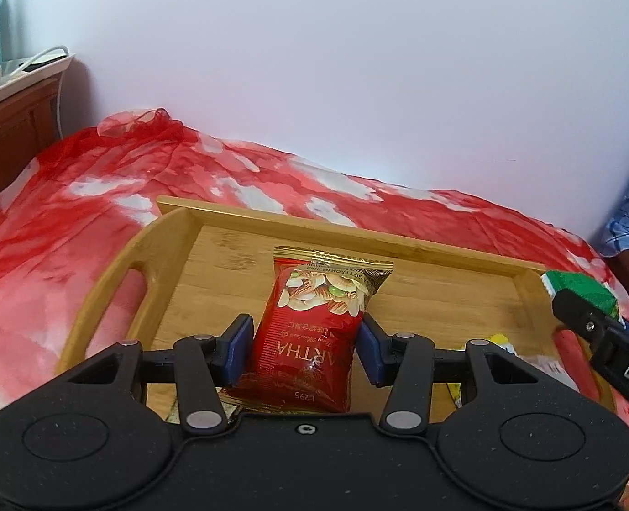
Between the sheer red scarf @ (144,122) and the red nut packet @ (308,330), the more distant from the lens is the sheer red scarf.
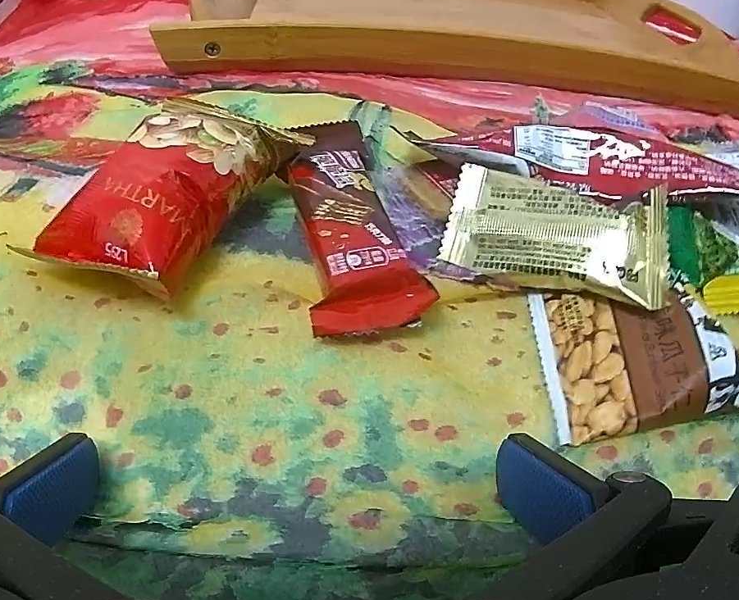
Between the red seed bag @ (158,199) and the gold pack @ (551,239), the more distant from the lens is the gold pack.
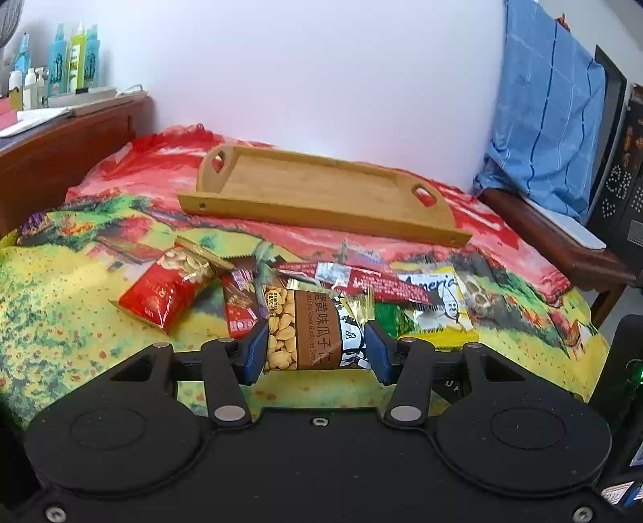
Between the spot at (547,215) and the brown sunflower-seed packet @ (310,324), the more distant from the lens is the spot at (547,215).
